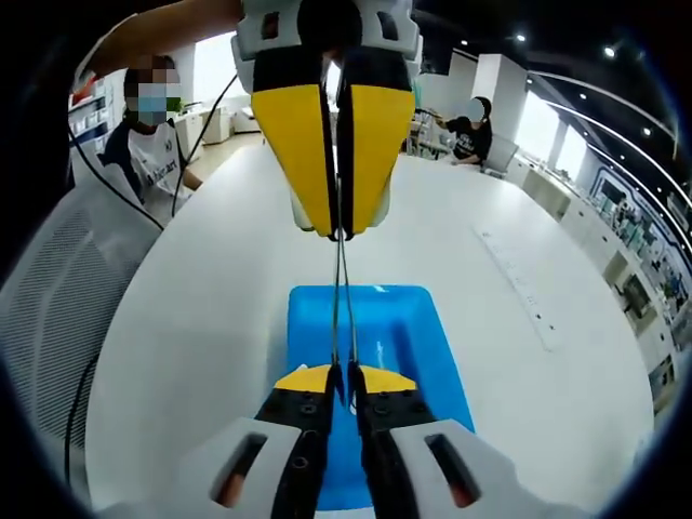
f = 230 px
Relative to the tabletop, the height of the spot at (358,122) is 18.7 centimeters.
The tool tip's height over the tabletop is 6.6 centimeters.
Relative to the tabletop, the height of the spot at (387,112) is 19.2 centimeters.
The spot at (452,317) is 0.0 centimeters above the tabletop.
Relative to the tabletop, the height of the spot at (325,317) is 2.1 centimeters.
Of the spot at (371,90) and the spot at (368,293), the spot at (368,293) is lower.
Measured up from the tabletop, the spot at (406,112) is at 19.3 centimeters.
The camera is 19.6 centimeters above the tabletop.
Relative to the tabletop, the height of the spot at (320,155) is 17.8 centimeters.
